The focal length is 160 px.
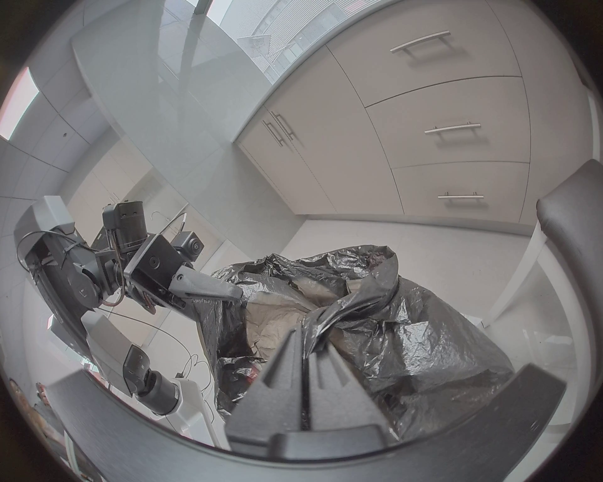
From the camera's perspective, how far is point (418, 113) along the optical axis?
300 millimetres

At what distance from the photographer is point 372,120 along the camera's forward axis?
0.40m

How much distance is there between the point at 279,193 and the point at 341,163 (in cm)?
59.3

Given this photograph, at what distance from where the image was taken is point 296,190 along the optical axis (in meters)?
0.96

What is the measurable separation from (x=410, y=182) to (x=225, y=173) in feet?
3.12

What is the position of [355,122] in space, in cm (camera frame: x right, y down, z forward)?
(17.2, -38.1, 43.6)

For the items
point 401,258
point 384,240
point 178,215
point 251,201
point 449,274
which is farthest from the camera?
point 178,215

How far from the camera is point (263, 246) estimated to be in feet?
3.65

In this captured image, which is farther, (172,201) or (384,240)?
(172,201)

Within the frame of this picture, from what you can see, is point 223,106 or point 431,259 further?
point 223,106

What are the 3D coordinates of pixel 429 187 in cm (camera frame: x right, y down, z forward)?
(43.3, -18.5, 45.3)

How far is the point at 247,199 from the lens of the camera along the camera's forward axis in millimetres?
994

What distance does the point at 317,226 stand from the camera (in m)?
1.15

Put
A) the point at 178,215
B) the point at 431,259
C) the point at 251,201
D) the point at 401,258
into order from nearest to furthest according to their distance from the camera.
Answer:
the point at 431,259 < the point at 401,258 < the point at 251,201 < the point at 178,215

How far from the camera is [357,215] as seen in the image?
35.72 inches

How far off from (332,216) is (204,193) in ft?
2.64

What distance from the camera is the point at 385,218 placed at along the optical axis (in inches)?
31.01

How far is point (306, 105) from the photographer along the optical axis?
0.48 m

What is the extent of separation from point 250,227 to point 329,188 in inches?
22.15

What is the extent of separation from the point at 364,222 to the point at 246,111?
1.05 meters

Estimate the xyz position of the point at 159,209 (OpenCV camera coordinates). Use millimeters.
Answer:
(-2145, -476, 1937)

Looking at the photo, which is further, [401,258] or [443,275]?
[401,258]

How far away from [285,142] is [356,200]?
17.16 inches
